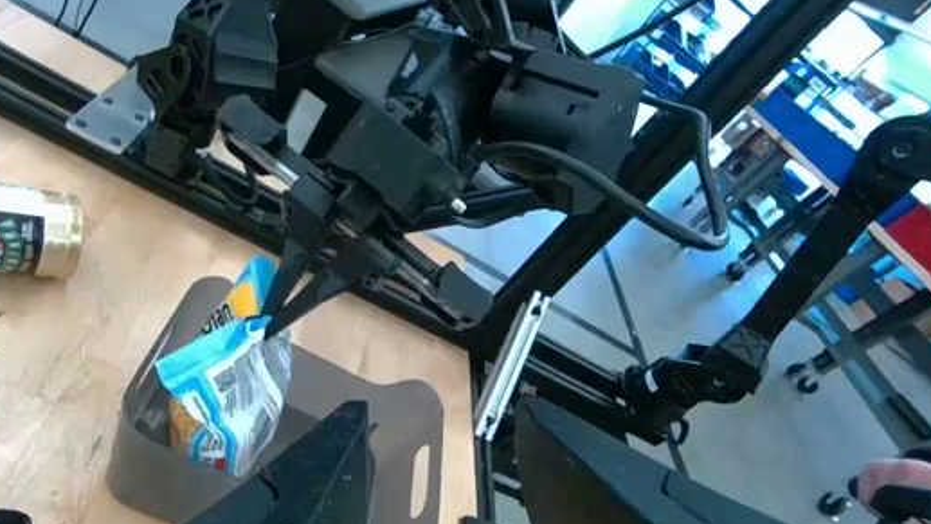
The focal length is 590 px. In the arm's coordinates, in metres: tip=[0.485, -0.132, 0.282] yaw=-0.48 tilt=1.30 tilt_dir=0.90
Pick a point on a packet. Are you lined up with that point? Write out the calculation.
Packet: pixel (222, 375)
Going straight down, the gripper lands: below the picture
Gap right in the picture ≈ -0.011 m
Gap up in the picture ≈ 0.138 m
Picture right, in the arm's axes = (cos(yaw), sin(yaw)) = (cos(-0.48), sin(-0.48)) = (0.887, -0.462)
Picture up, in the arm's axes = (-sin(yaw), cos(yaw)) = (0.462, 0.887)
Move = gap right × picture right + gap up × picture up = -0.011 × (0.887, -0.462) + 0.138 × (0.462, 0.887) = (0.054, 0.127) m
New position = tip + move = (0.485, -0.132) + (0.054, 0.127) = (0.539, -0.005) m
Length of the move = √(0.054² + 0.127²) = 0.138 m
Lined up (within 0.02 m)? 0.138 ≥ 0.02, so no
